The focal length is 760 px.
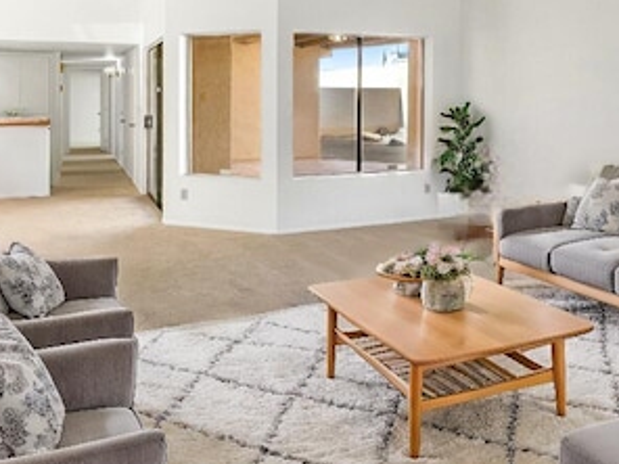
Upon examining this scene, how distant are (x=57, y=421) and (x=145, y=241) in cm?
563

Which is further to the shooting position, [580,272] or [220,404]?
[580,272]

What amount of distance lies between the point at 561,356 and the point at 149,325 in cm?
255

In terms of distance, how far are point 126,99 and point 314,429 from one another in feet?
37.5

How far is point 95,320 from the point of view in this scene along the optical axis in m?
3.00

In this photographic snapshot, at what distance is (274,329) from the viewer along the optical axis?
15.0 feet

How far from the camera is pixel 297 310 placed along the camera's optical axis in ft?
16.4

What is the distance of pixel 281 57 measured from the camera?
7706 millimetres

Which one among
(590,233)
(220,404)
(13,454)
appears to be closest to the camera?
(13,454)

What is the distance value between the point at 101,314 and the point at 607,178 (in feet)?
13.5

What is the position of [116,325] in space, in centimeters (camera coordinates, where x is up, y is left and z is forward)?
(-37, 77, 304)

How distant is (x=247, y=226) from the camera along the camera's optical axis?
316 inches

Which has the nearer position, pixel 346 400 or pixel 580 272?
pixel 346 400

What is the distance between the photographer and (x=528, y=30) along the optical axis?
7273 millimetres

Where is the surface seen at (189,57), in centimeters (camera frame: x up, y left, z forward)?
(182, 126, 827)

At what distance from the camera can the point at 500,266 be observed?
541cm

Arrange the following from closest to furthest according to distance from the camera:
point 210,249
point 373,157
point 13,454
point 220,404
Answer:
1. point 13,454
2. point 220,404
3. point 210,249
4. point 373,157

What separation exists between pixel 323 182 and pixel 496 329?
497cm

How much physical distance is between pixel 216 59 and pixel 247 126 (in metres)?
0.79

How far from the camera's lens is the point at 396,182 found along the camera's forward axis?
846 cm

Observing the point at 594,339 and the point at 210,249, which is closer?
the point at 594,339

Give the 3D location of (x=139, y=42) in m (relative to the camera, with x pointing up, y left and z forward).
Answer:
(2.74, 2.48, 11.53)

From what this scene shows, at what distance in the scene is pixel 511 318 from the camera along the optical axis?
11.1 ft
